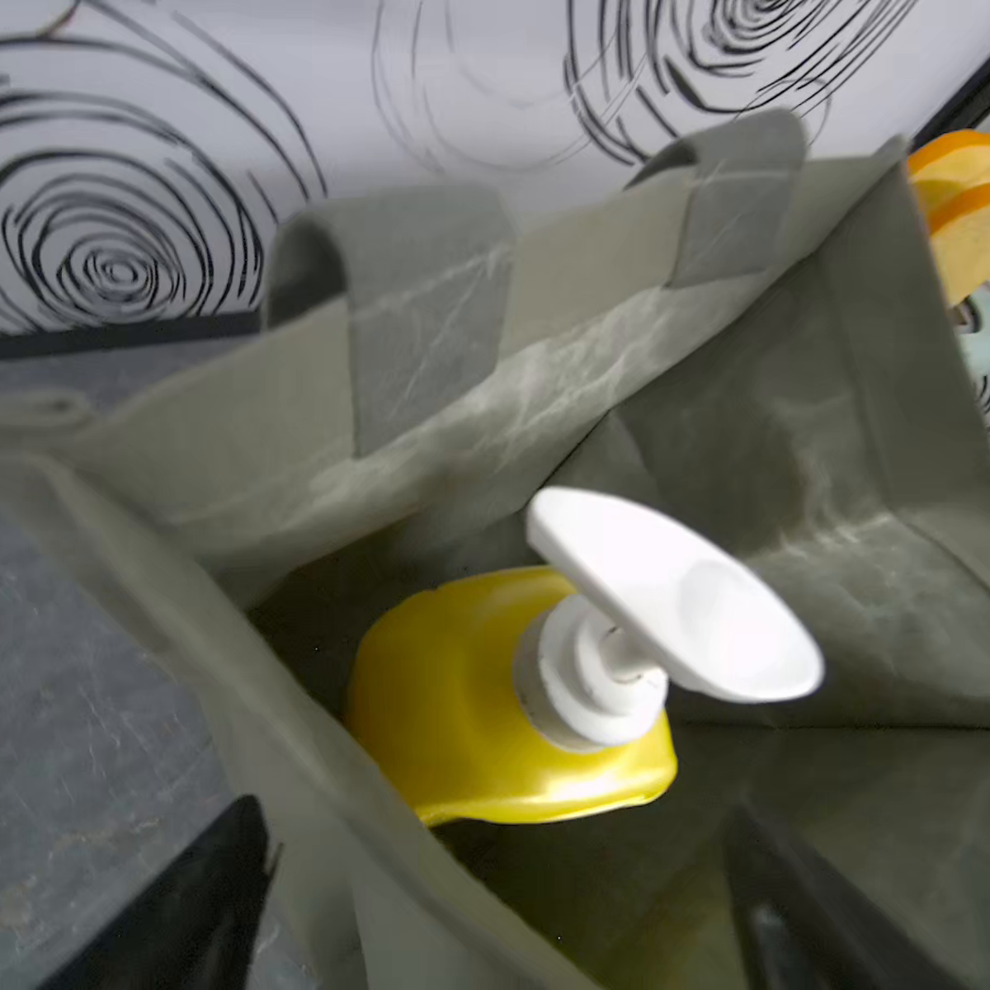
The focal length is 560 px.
the yellow white-pump bottle located at <506, 716> offset left or right of the fingertips = 0.4 cm to the right
the yellow white-pump bottle located at <506, 716> ahead of fingertips along the gripper's axis = 4.9 cm
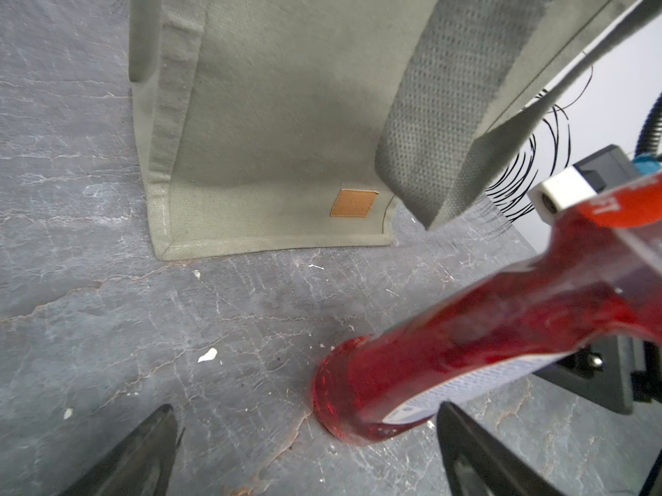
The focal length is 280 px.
the red dish soap bottle located at <618, 276> offset left or right of the fingertips = 8.3 cm to the right
